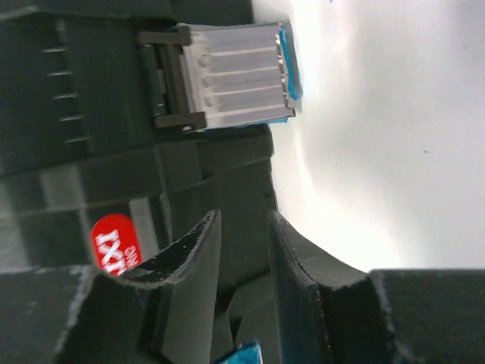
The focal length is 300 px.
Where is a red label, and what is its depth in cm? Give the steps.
Pixel: (114, 234)
Edges: (94, 250), (136, 239)
Apparent span = √((136 − 94)² + (250 − 239)²) = 43 px
Physical span ≈ 2.7 cm
Distance = focal length × physical span / apparent span = 300 × 2.7 / 43 = 18.8 cm
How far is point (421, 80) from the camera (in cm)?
14.7
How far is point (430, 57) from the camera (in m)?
0.141
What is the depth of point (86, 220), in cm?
18.6
